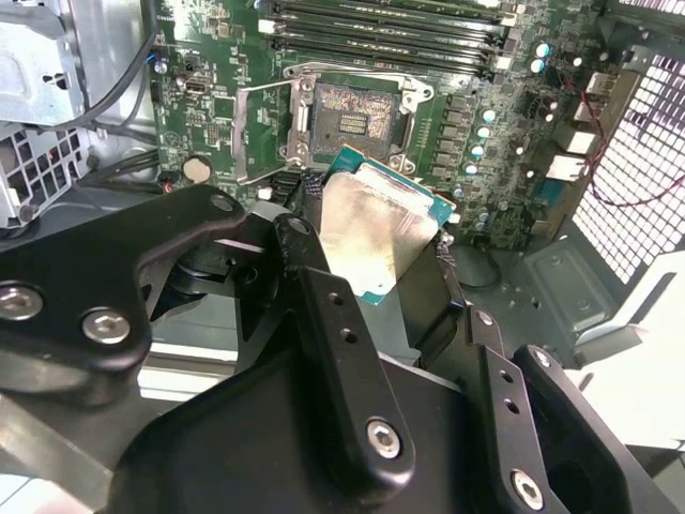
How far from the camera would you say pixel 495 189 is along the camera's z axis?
0.331m

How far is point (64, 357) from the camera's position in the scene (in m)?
0.057

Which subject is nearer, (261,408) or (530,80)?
(261,408)

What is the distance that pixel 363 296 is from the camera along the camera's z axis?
0.514 ft

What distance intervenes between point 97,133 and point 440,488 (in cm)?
35.3

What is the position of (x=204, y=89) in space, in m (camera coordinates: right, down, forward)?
(-0.093, -0.113, 0.289)

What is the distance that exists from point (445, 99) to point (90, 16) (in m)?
0.245

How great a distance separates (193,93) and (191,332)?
16.6cm

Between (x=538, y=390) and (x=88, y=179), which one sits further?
(x=88, y=179)

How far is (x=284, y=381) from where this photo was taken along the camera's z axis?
0.073 metres

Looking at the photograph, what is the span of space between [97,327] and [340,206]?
0.284ft

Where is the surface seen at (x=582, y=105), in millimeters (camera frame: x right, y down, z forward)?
(160, -99, 277)

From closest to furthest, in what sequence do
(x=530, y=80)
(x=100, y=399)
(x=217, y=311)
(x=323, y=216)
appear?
(x=100, y=399), (x=323, y=216), (x=217, y=311), (x=530, y=80)

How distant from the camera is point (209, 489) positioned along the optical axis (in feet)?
0.176

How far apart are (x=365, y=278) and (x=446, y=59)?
0.194 meters

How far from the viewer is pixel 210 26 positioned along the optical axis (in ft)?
0.885

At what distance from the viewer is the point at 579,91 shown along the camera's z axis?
0.908 feet

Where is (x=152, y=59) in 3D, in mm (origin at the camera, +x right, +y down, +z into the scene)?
(-125, -130, 280)

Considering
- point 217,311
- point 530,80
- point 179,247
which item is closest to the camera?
point 179,247

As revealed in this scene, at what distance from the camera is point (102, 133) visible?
324mm

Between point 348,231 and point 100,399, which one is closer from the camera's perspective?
point 100,399

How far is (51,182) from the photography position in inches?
11.66

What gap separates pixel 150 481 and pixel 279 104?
280 millimetres
